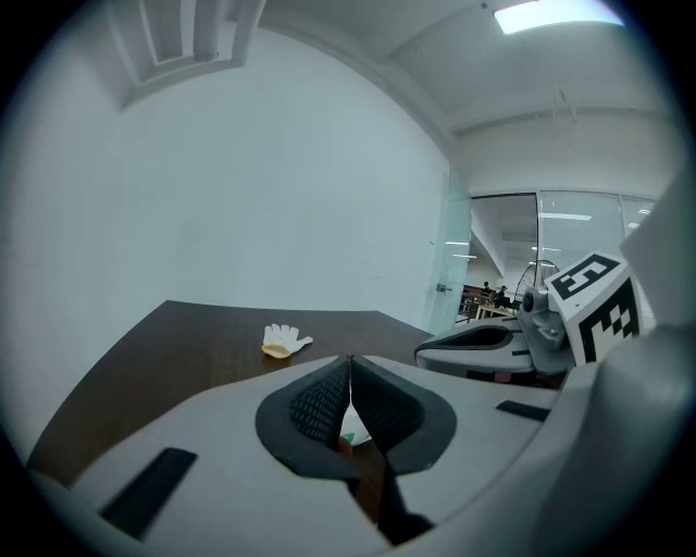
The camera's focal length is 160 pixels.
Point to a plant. Not in this picture.
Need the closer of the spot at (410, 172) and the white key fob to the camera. No white key fob in this image.
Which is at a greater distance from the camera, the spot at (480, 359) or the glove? The glove.
